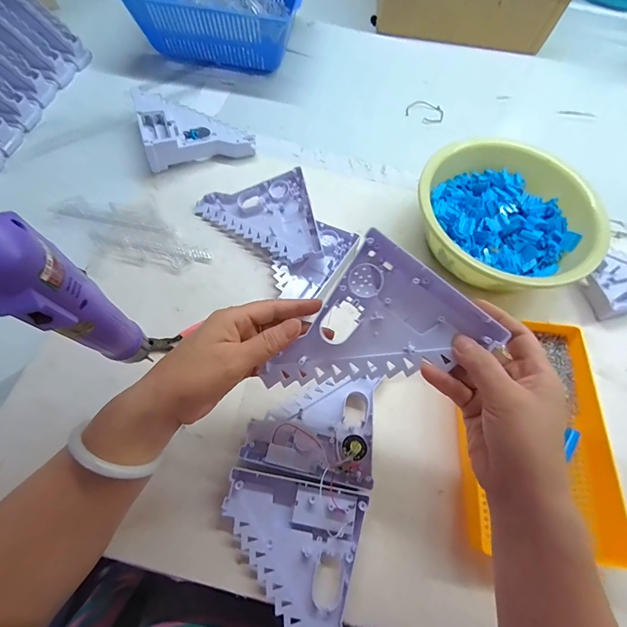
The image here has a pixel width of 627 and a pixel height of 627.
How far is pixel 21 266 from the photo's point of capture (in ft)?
0.495

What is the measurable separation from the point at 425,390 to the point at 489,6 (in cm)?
74.6

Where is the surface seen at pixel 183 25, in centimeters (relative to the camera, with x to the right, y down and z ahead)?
(-21.7, -47.9, 59.2)

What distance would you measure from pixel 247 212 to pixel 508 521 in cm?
43.9

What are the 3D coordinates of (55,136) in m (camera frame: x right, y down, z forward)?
(-0.404, -0.277, 0.557)

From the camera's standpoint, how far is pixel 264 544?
332 mm

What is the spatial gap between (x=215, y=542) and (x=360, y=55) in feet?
2.723

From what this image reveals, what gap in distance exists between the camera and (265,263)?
0.480 m

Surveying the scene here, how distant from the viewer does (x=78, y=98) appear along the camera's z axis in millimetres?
601

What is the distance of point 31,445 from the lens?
0.372m

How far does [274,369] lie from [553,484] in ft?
0.707

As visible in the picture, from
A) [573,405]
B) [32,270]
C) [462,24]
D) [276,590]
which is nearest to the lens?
[32,270]

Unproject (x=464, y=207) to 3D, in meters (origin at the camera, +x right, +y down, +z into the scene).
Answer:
(0.209, -0.148, 0.493)

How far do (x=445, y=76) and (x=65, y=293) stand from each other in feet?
2.548

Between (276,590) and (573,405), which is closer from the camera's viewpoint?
(276,590)

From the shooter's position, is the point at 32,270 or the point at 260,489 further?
the point at 260,489

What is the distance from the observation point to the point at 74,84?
61.1 cm

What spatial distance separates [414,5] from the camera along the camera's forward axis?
67.9cm

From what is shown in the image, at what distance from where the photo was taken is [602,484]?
0.365 metres

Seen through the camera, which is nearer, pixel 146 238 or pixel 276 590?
pixel 276 590

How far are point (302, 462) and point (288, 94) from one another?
0.606 meters

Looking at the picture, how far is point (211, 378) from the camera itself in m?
0.265

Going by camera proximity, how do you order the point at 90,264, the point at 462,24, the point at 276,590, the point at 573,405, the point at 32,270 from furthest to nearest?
the point at 462,24 → the point at 90,264 → the point at 573,405 → the point at 276,590 → the point at 32,270
